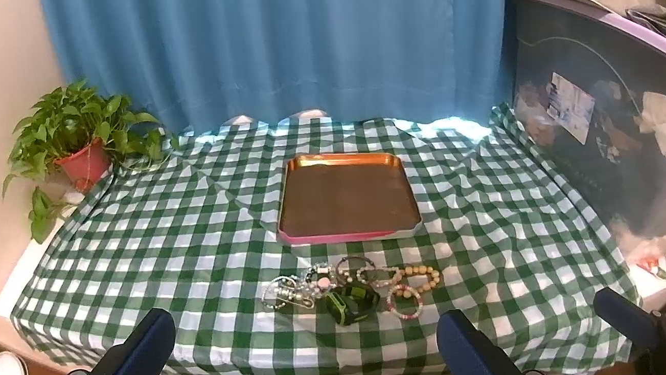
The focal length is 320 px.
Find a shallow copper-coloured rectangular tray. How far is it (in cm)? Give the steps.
Location: (355, 197)
Edges: (281, 200), (413, 195)
Size in pixels = √((413 − 281)² + (200 − 195)²) = 132 px
Physical size ≈ 26.5 cm
Depth = focal length × physical size ÷ size in pixels = 320 × 26.5 ÷ 132 = 64.2 cm
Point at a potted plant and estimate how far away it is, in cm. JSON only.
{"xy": [77, 132], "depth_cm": 61.4}
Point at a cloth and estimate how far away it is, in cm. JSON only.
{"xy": [182, 238], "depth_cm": 57.3}
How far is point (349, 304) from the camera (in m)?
0.440
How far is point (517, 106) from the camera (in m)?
0.714
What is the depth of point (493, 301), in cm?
39.9
